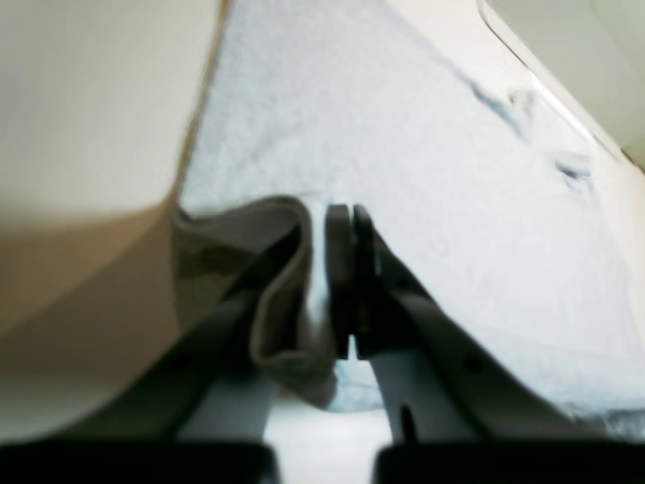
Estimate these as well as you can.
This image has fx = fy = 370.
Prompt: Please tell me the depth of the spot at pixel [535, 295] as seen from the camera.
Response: About 39.8 cm

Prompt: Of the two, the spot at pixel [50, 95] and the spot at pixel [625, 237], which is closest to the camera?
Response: The spot at pixel [50, 95]

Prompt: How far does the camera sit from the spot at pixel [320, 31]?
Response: About 32.5 cm

